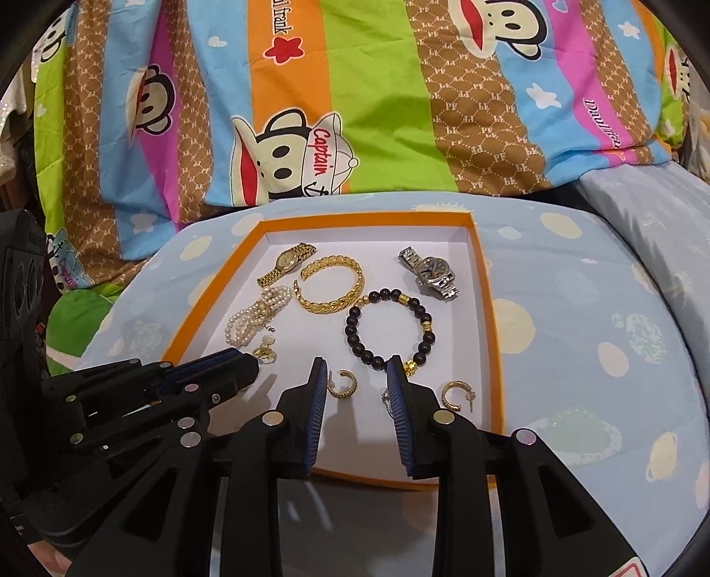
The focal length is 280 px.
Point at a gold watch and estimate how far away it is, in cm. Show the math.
Position in the image: (287, 261)
Endpoints: (257, 283), (309, 244)
Apparent span = sqrt((309 - 257)^2 + (283 - 244)^2) = 65 px
True span: about 6.0 cm
Distance from the camera = focal length * true span / apparent span = 280 * 6.0 / 65 = 25.8 cm
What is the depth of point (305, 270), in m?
0.234
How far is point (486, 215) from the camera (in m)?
0.262
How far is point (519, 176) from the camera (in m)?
0.296
